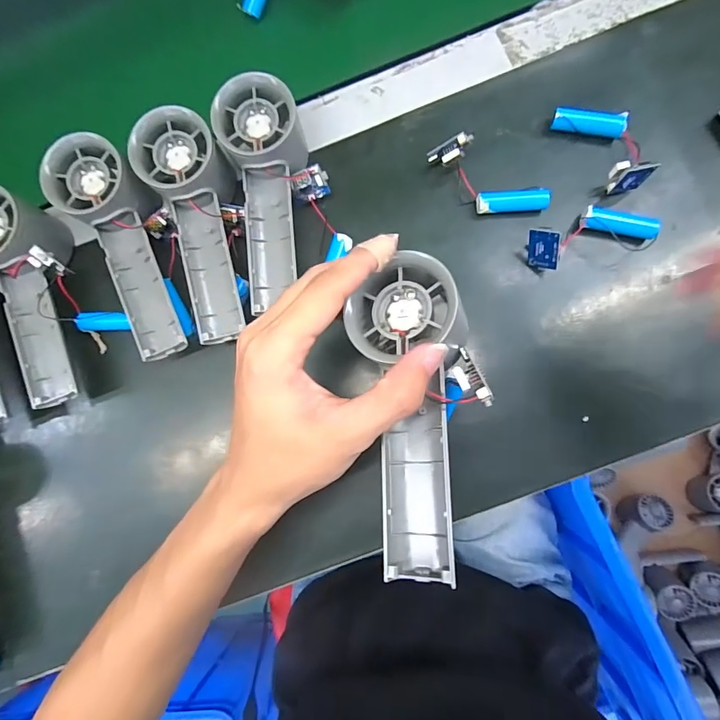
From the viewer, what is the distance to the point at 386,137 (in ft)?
1.094

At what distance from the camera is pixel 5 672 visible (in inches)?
12.12

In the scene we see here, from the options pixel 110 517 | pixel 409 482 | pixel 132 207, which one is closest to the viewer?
pixel 409 482

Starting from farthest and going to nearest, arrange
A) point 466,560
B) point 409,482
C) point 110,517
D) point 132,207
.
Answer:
1. point 466,560
2. point 110,517
3. point 132,207
4. point 409,482

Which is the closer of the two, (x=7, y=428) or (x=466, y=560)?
(x=7, y=428)

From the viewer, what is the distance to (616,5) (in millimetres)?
323

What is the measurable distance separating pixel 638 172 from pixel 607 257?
2.30 inches

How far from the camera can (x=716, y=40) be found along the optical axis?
31.8cm

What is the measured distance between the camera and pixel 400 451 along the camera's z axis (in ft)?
0.723

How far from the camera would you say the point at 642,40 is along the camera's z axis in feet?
1.049

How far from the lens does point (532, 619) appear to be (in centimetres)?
37.0

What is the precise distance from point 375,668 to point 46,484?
303mm

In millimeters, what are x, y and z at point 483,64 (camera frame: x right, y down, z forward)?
(96, -229, 324)

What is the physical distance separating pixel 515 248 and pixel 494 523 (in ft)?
0.895

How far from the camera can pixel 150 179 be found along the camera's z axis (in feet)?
0.938

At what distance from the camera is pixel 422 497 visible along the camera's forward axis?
0.214 metres

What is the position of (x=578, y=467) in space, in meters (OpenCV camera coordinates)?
(0.157, 0.077, 0.300)

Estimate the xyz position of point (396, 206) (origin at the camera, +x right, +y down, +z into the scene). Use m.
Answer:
(0.028, -0.121, 0.330)

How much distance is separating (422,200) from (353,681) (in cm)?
37.9

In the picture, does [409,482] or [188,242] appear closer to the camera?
[409,482]

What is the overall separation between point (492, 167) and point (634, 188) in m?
0.103

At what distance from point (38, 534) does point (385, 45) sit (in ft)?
1.895
